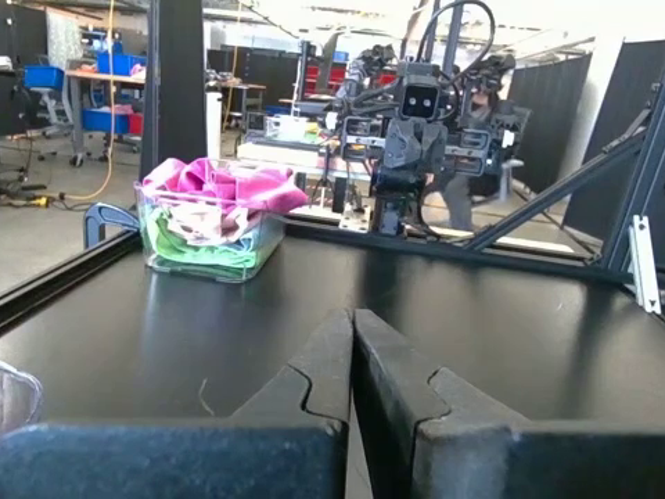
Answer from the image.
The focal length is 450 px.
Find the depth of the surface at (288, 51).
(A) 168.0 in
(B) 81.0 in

A

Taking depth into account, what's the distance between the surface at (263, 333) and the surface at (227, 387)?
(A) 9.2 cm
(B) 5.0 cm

A

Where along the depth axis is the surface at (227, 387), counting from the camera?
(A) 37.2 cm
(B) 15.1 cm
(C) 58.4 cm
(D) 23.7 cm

A

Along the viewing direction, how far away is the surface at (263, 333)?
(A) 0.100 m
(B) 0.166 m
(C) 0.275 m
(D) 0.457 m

D

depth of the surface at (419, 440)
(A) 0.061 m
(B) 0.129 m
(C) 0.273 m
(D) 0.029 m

A

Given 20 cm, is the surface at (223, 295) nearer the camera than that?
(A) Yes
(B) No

B

